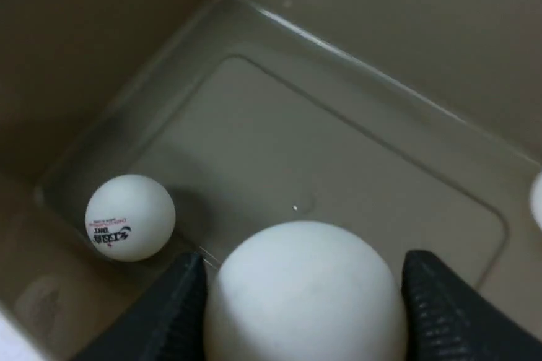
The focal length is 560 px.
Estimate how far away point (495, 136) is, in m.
0.281
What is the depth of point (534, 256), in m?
0.257
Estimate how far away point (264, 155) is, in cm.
29.0
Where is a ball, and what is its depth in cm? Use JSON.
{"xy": [306, 304], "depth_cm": 10.1}
